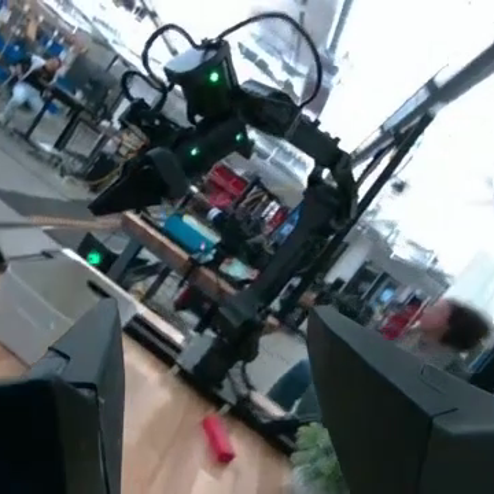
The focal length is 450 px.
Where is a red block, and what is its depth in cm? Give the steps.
Pixel: (214, 430)
Edge pixels: (207, 416), (228, 461)
Size in the image = sqrt((228 - 207)^2 + (461 - 416)^2) = 50 px
Real size ≈ 7.6 cm
Distance from the camera = focal length * real size / size in the image = 450 * 7.6 / 50 = 68.4 cm
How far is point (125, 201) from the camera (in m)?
0.496
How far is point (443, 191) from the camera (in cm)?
370.0
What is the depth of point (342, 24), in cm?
354.5
